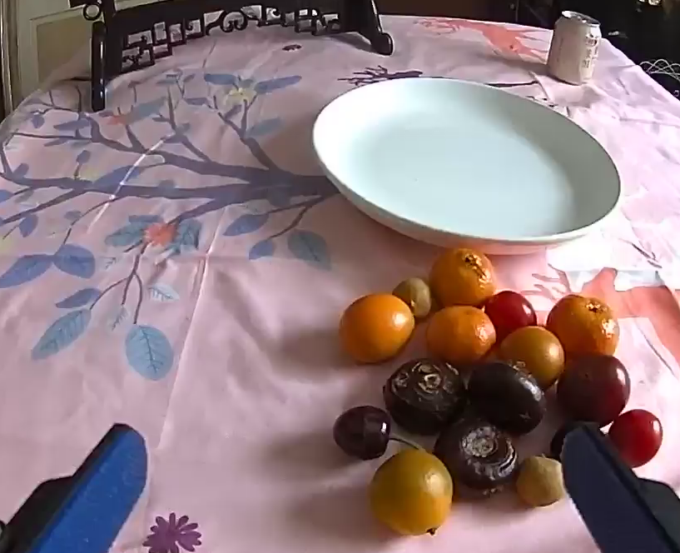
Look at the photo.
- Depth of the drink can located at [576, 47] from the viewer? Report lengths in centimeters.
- 56.2 centimeters
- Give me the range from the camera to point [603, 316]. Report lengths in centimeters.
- 26.4 centimeters
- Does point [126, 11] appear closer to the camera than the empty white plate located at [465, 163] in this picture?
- No
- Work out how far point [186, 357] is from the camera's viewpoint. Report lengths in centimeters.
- 27.9 centimeters
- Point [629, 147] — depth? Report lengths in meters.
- 0.468 meters
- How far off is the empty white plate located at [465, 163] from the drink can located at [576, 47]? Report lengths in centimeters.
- 31.2 centimeters
